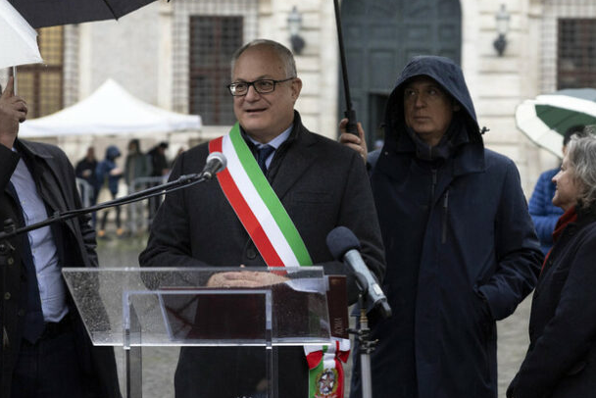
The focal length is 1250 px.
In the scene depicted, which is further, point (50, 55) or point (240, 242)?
point (50, 55)

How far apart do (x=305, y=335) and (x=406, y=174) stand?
4.00 feet

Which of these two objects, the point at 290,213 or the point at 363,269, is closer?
the point at 363,269

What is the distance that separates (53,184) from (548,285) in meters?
1.77

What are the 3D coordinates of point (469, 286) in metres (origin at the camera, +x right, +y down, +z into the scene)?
(0.60, 0.31, 4.34)

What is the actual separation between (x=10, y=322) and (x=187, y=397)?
37.9 inches

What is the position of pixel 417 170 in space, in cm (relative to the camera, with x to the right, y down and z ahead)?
(43, -10, 446)

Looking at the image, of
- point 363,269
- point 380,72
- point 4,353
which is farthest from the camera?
point 380,72

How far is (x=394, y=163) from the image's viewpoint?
14.8ft

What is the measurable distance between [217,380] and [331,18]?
2298cm

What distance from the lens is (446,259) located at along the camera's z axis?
4350mm

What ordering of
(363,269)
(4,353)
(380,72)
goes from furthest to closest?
1. (380,72)
2. (4,353)
3. (363,269)

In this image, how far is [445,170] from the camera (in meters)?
4.42

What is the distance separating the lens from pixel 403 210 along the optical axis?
4424 millimetres

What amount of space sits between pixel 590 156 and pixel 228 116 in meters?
22.4

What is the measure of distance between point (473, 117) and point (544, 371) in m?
0.96

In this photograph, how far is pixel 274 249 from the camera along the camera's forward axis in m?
3.92

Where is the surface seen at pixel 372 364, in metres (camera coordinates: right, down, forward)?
(0.27, 0.59, 4.42)

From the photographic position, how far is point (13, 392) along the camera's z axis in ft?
13.8

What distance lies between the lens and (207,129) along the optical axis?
26.1 metres

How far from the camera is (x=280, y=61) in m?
4.06

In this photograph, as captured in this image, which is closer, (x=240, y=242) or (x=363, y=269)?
(x=363, y=269)

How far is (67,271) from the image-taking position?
11.2 feet
